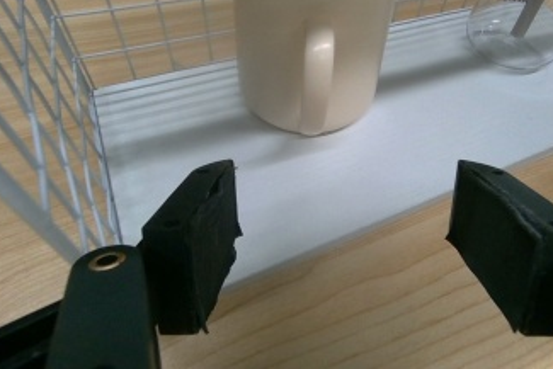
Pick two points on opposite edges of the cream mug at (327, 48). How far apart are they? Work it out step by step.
Real size ≈ 7.5 cm
Opposite edges: (237, 48), (383, 48)
Size in pixels = 383 − 237 = 146 px
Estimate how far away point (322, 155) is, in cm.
20.9
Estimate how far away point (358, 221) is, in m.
0.184
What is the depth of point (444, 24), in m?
0.304
